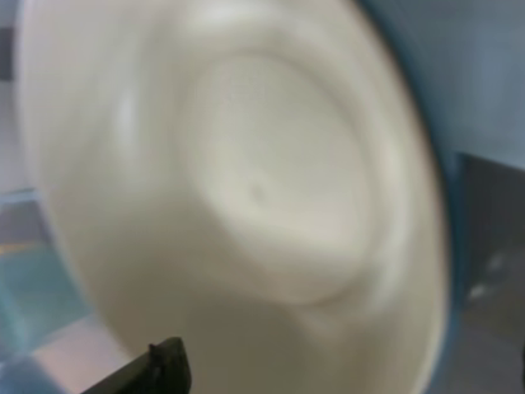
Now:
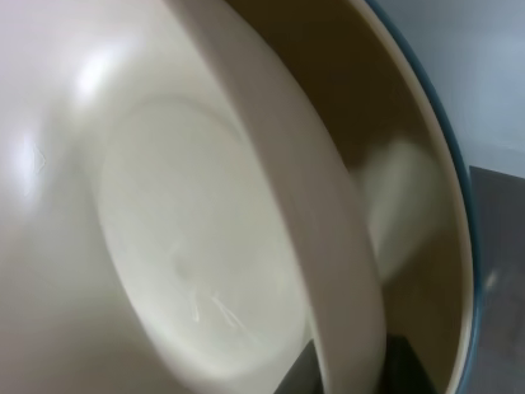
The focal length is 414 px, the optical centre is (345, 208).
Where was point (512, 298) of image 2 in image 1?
[502, 286]
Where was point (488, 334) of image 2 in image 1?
[478, 320]
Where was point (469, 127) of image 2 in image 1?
[464, 116]
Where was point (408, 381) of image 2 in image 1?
on the gripper
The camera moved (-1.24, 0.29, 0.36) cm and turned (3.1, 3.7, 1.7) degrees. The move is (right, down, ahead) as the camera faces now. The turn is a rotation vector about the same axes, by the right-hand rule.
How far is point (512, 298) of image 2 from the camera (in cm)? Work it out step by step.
Same point in image 1: (502, 286)
Lens distortion: small
Corrected for the turn = (502, 286) rotated by (-3.1, -3.7, -1.7) degrees = (476, 303)
Parallax in x = 476 − 512 = -36 px
Pixels from centre = 476 − 345 = 131 px
Depth = (focal length × move right − pixels from centre × move ahead) / parallax = (414 × (-1.24) − 131 × 0.36) / (-36) = (-513.36 − 47.16) / (-36) = -560.52 / (-36) = 15.6 cm
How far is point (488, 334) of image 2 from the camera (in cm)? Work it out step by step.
Same point in image 1: (478, 320)
Lens distortion: small
Corrected for the turn = (478, 320) rotated by (-3.1, -3.7, -1.7) degrees = (454, 338)
Parallax in x = 454 − 488 = -34 px
Pixels from centre = 454 − 345 = 109 px
Depth = (focal length × move right − pixels from centre × move ahead) / parallax = (414 × (-1.24) − 109 × 0.36) / (-34) = (-513.36 − 39.24) / (-34) = -552.6 / (-34) = 16.3 cm
